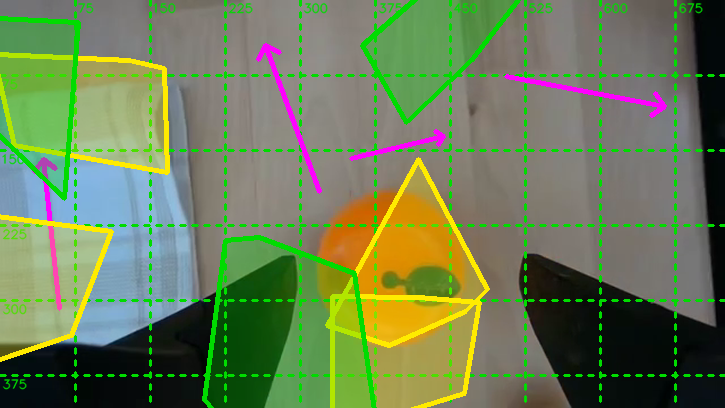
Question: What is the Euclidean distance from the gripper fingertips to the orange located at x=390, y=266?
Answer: I estimate 0.3 centimeters.

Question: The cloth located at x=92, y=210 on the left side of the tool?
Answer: yes

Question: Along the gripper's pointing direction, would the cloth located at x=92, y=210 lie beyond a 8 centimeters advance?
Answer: no

